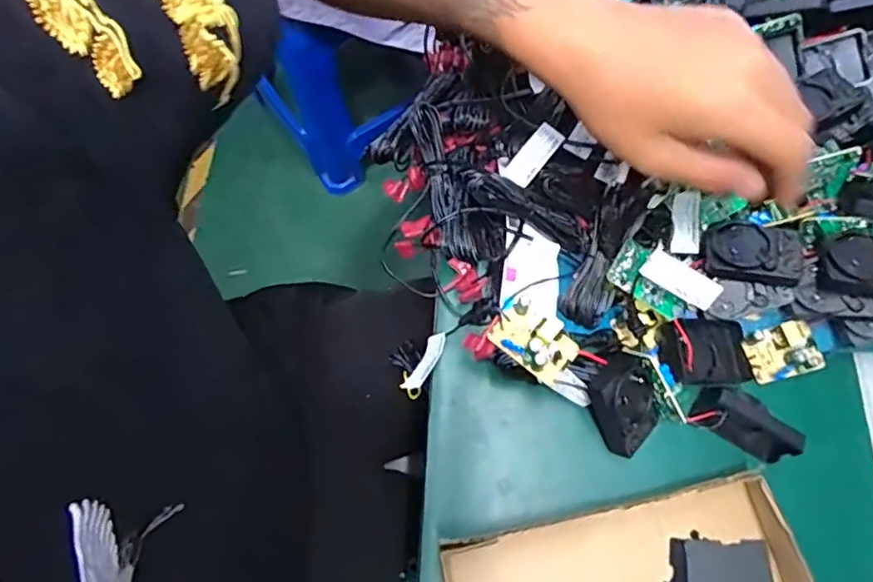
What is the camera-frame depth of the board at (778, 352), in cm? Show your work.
Opposite edges: (748, 364), (815, 341)
Actual size across the line of sight ≈ 4.8 cm
Size in the image = √((815 − 748)² + (364 − 341)²) = 71 px
Focal length ≈ 580 px
Distance from the camera = focal length × actual size ÷ size in the image = 580 × 4.8 ÷ 71 = 39.2 cm
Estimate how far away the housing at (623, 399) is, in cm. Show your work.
Opposite edges: (623, 353), (623, 457)
Actual size across the line of sight ≈ 6.6 cm
Size in the image = 457 − 353 = 104 px
Distance from the camera = focal length × actual size ÷ size in the image = 580 × 6.6 ÷ 104 = 36.8 cm
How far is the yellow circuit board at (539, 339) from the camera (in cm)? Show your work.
Opposite edges: (500, 313), (566, 368)
Actual size across the line of sight ≈ 5.4 cm
Size in the image = √((566 − 500)² + (368 − 313)²) = 86 px
Distance from the camera = focal length × actual size ÷ size in the image = 580 × 5.4 ÷ 86 = 36.4 cm
